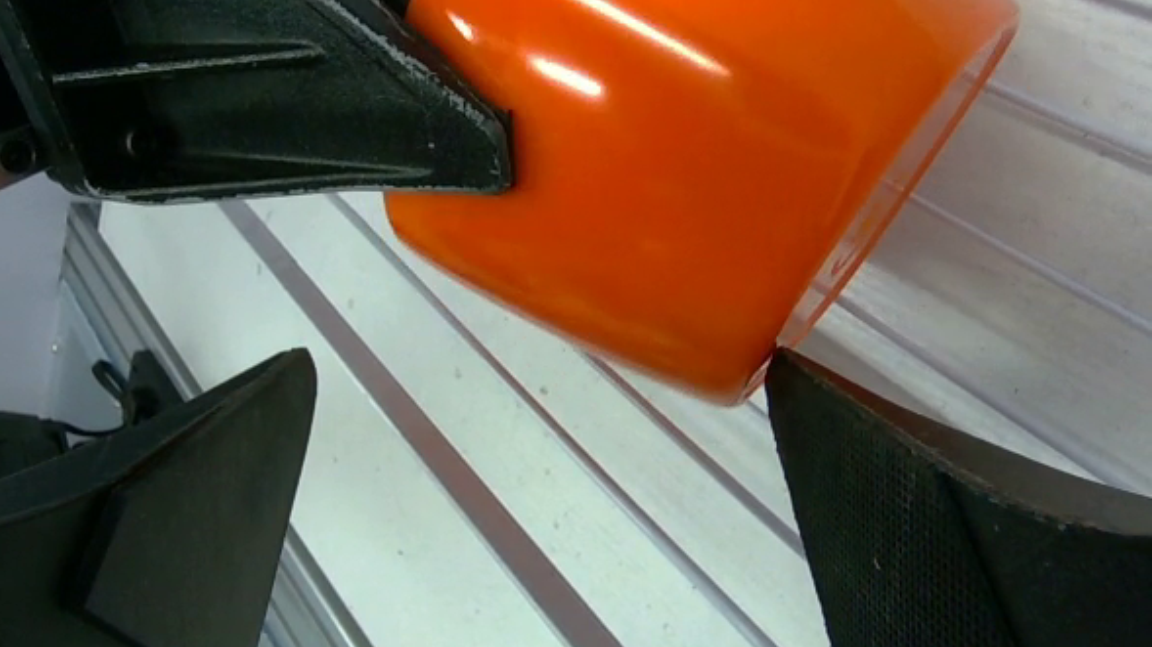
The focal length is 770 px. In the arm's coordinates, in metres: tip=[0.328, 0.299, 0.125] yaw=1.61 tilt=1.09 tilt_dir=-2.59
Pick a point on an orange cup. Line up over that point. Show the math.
Orange cup: at (732, 45)
Where the gripper would land: (793, 315)
Gap right in the image ≈ 0.050 m (measured parallel to the ground, though from here the point appears left of the landing spot)
Gap up in the image ≈ 0.046 m
Image right, in the arm's axes = (cos(yaw), sin(yaw)) = (cos(1.61), sin(1.61)) = (-0.039, 0.999)
Image up, in the arm's axes = (-sin(yaw), cos(yaw)) = (-0.999, -0.039)
Move = gap right * image right + gap up * image up = 0.050 * (-0.039, 0.999) + 0.046 * (-0.999, -0.039) = (-0.048, 0.048) m
New position = tip + move = (0.328, 0.299) + (-0.048, 0.048) = (0.280, 0.347) m
Length of the move = sqrt((-0.048)^2 + 0.048^2) = 0.068 m
Lined up before moving (within 0.02 m)? 0.068 >= 0.02, so no
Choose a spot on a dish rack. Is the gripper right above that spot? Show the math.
Dish rack: at (546, 530)
Where the gripper would land: (793, 315)
Gap right in the image ≈ -0.105 m
Gap up in the image ≈ -0.090 m
Image right, in the arm's axes = (cos(yaw), sin(yaw)) = (cos(1.61), sin(1.61)) = (-0.039, 0.999)
Image up, in the arm's axes = (-sin(yaw), cos(yaw)) = (-0.999, -0.039)
Move = gap right * image right + gap up * image up = -0.105 * (-0.039, 0.999) + (-0.090) * (-0.999, -0.039) = (0.094, -0.101) m
New position = tip + move = (0.328, 0.299) + (0.094, -0.101) = (0.422, 0.198) m
Length of the move = sqrt(0.094^2 + (-0.101)^2) = 0.138 m
Lined up (within 0.02 m)? 0.138 >= 0.02, so no
